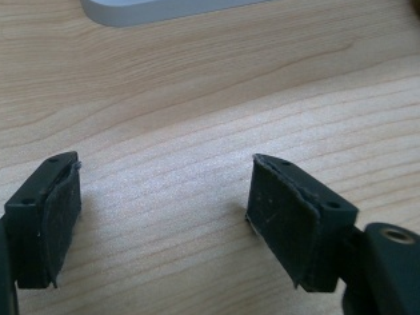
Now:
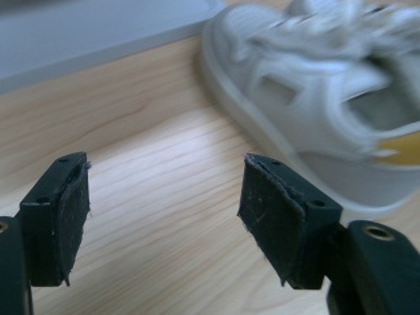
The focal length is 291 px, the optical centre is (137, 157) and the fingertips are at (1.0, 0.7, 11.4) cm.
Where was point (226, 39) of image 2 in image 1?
out of view
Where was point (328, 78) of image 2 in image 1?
out of view
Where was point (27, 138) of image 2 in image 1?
[211, 63]
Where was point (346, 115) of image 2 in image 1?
out of view
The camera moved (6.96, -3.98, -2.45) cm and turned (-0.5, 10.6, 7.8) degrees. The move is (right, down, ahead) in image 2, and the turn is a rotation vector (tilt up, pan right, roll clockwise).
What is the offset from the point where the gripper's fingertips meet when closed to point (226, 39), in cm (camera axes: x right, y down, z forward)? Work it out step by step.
Match in image 1: out of view, so can't triangulate
Depth by eye ~ 18.5 cm
Right of the camera = (x - centre x) * depth / focal length = (226 - 137) * 18.5 / 291 = 5.7 cm
Down from the camera = (y - centre y) * depth / focal length = (39 - 157) * 18.5 / 291 = -7.5 cm
From the fingertips = (right, down, depth) - fingertips = (5.7, -7.5, 18.5) - (1.0, 0.7, 11.4) = (4.7, -8.2, 7.1) cm
Between the fingers? no
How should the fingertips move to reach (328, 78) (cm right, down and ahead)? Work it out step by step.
Match in image 1: out of view, so can't triangulate
Depth by eye ~ 13.5 cm
Right of the camera = (x - centre x) * depth / focal length = (328 - 137) * 13.5 / 291 = 8.9 cm
Down from the camera = (y - centre y) * depth / focal length = (78 - 157) * 13.5 / 291 = -3.7 cm
From the fingertips = (right, down, depth) - fingertips = (8.9, -3.7, 13.5) - (1.0, 0.7, 11.4) = (7.9, -4.4, 2.1) cm
Between the fingers? no
